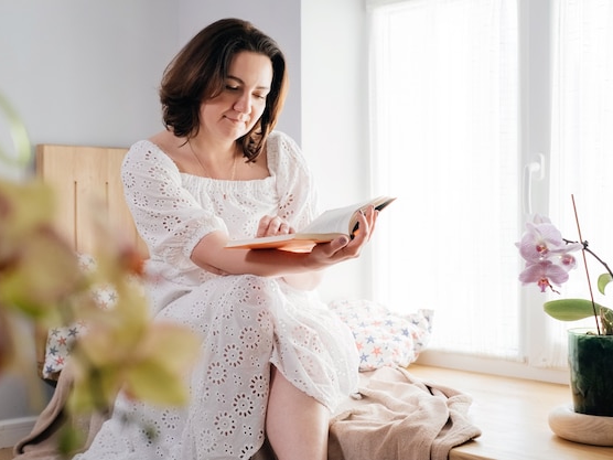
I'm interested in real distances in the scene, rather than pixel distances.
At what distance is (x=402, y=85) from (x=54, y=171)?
1209mm

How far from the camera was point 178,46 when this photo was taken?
3622 millimetres

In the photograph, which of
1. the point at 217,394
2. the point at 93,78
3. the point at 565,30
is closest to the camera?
the point at 217,394

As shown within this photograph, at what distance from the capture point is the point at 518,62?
9.47 ft

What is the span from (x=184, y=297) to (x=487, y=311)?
1.18 meters

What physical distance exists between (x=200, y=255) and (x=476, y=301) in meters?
1.20

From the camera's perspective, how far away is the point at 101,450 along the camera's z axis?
7.14ft

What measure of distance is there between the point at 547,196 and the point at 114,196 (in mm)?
1505

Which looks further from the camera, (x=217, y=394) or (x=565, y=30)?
(x=565, y=30)

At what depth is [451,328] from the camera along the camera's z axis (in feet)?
10.2

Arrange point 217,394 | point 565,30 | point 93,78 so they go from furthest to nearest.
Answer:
point 93,78 → point 565,30 → point 217,394

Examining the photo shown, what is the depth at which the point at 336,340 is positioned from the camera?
2162 mm

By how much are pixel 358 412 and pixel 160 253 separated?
59 centimetres

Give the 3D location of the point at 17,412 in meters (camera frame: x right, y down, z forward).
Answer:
(-0.96, 0.60, 3.16)

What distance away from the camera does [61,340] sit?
295 cm

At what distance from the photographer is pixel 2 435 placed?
309cm

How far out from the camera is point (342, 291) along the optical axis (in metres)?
3.31

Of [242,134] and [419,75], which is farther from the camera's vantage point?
[419,75]

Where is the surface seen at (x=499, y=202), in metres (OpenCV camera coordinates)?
(0.60, -0.09, 2.98)

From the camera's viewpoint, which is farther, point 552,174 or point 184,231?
point 552,174

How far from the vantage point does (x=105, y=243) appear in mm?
236

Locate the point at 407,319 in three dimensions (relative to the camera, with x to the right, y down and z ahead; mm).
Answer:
(324, 287, 3065)

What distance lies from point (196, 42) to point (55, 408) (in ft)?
4.03
